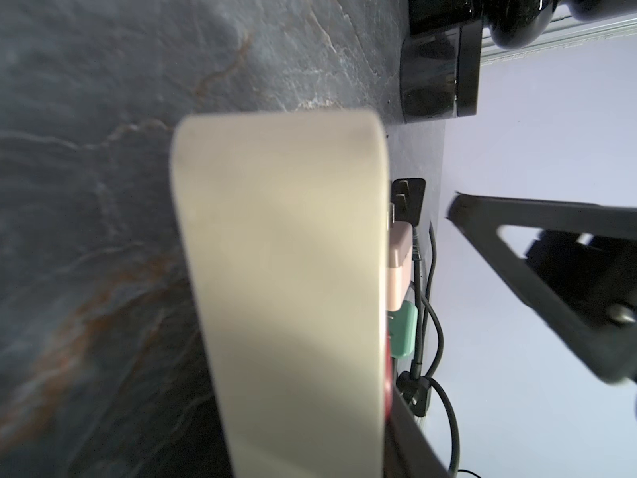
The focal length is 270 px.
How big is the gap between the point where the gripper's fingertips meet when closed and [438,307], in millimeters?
578

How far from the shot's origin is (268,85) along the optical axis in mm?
89

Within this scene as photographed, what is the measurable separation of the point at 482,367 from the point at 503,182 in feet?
1.19

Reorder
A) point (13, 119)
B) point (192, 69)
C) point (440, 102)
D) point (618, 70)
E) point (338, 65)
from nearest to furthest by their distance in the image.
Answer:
point (13, 119)
point (192, 69)
point (338, 65)
point (440, 102)
point (618, 70)

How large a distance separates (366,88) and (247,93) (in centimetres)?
10.6

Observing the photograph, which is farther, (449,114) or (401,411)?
(449,114)

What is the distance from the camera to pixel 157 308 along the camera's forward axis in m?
0.06

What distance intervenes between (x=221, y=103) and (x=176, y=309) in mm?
53

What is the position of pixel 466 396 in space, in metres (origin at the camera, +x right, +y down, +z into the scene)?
(0.314, 0.315, 0.582)

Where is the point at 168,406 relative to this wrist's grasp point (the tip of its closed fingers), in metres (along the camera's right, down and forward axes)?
(-0.036, -0.010, -0.029)

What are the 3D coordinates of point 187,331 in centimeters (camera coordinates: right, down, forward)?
(-3.4, 2.3, 7.0)

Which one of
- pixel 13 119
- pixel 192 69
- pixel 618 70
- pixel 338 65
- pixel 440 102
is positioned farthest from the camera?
pixel 618 70

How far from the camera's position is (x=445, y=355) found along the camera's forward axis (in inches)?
23.49

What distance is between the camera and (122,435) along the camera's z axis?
0.06 metres

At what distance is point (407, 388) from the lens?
28.0cm

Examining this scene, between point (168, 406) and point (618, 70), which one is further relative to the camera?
point (618, 70)

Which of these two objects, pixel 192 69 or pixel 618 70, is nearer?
pixel 192 69

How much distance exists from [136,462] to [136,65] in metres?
0.08

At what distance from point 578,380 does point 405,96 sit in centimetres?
61.4

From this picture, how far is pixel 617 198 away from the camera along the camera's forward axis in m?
0.49

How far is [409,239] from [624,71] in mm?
647

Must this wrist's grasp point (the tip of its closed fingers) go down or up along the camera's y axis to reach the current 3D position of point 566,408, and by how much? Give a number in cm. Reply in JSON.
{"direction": "down", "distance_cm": 25.0}

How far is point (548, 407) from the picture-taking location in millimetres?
529

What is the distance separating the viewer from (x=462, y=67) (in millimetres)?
206

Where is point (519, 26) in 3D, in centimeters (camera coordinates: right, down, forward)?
(16.6, -16.4, 22.2)

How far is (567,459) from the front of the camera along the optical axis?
518 millimetres

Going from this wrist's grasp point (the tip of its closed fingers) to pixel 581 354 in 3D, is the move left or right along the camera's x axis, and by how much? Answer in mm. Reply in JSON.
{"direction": "right", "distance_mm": 114}
